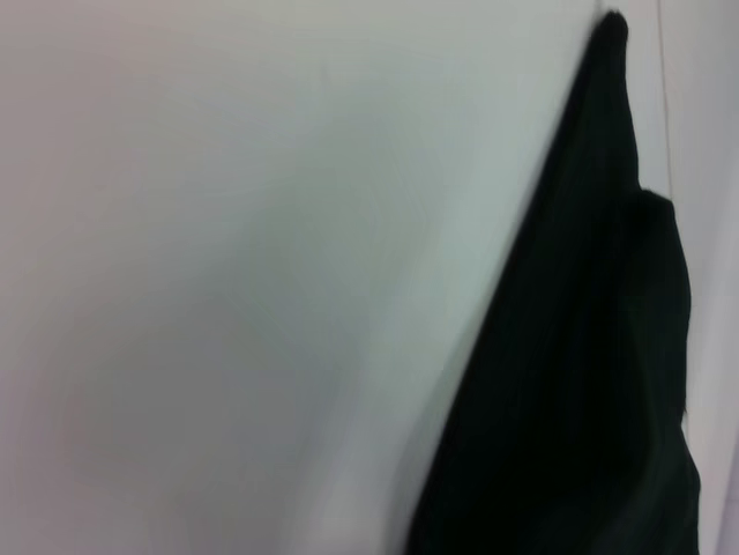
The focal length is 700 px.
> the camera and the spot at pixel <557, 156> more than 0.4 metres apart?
no
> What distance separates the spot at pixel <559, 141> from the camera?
about 0.250 metres
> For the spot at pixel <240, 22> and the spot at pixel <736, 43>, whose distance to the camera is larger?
the spot at pixel <736, 43>
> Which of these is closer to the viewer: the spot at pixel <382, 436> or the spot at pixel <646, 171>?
the spot at pixel <382, 436>
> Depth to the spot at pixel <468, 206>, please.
about 0.194 metres
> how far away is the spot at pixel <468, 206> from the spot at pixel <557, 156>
about 0.072 metres
